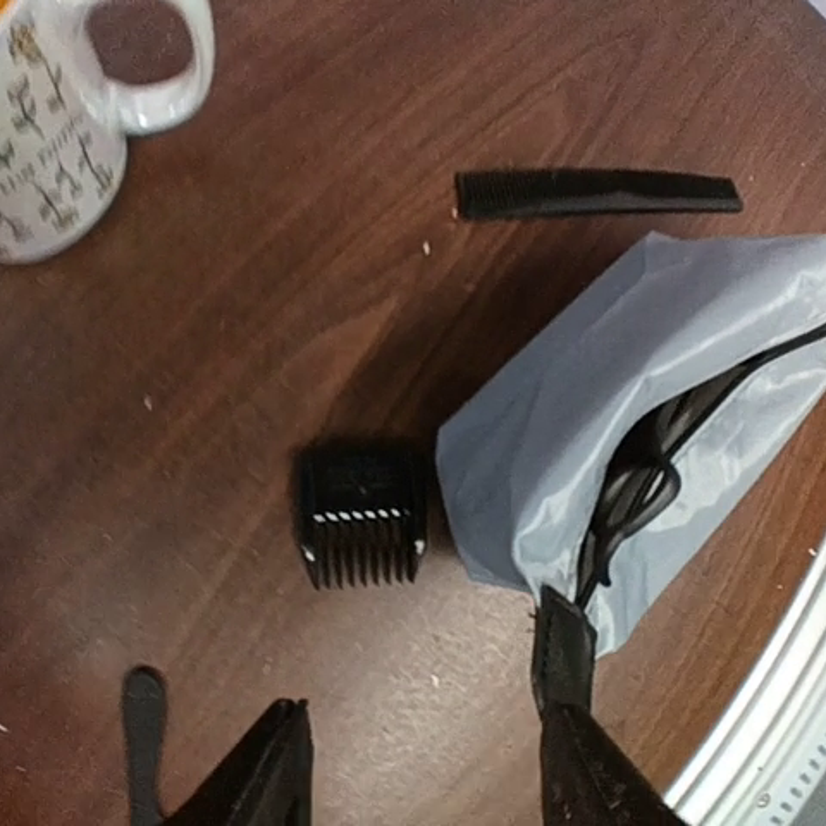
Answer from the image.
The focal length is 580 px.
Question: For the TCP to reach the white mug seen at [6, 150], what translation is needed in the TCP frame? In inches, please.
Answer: The TCP reaches the white mug seen at [6, 150] after a tool-frame translation of 4.9 inches to the left, 4.3 inches up and 3.4 inches forward.

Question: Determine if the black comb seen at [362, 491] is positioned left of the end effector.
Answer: Yes

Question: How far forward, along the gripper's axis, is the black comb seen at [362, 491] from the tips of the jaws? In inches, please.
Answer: The approach-axis offset between the TCP and the black comb seen at [362, 491] is 4.9 inches.

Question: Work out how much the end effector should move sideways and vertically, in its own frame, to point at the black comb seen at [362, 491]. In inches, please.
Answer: To center the black comb seen at [362, 491] on the tool axis, the gripper moves 1.0 inches to the left and 0.9 inches down.

